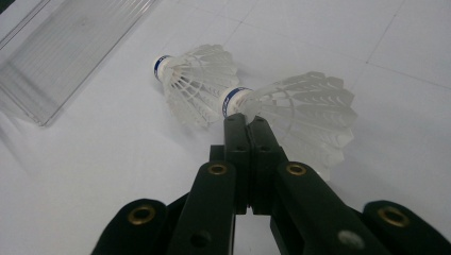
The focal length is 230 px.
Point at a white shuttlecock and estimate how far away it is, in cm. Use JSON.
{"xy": [196, 74], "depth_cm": 19.6}
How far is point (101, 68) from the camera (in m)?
0.255
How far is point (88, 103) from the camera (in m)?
0.239
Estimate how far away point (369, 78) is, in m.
0.174
